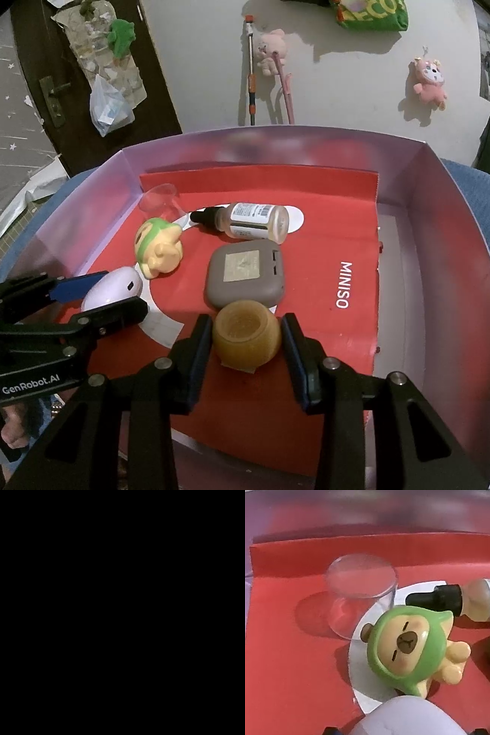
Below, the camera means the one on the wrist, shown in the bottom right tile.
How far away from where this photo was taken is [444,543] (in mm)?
205

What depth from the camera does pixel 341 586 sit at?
0.148m

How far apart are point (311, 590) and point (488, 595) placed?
113 mm

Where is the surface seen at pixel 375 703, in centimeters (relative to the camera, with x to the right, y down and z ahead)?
(0.3, 4.4, 13.7)

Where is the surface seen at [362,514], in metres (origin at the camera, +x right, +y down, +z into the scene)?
(-0.004, -0.066, 0.187)

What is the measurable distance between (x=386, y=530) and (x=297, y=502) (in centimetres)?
6.4

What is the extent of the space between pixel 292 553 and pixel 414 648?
0.373 ft

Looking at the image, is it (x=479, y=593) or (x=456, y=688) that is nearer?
(x=456, y=688)

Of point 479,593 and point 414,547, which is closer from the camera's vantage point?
point 479,593

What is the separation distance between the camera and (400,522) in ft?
0.637

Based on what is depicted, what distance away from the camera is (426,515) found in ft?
0.631

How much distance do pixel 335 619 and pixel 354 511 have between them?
0.075m

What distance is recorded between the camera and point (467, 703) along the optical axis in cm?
13.8

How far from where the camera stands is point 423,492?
18.1 centimetres

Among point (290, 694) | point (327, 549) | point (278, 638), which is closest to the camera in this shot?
point (290, 694)

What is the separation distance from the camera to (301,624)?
0.171 meters

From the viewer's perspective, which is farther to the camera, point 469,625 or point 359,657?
point 469,625

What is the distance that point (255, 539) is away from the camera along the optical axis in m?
0.184

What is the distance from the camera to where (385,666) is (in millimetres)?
128

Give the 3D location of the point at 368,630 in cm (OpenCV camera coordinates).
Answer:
(0.0, 0.9, 14.4)

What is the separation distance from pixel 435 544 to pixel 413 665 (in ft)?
0.373

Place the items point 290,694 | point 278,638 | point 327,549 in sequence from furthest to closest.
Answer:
point 327,549, point 278,638, point 290,694
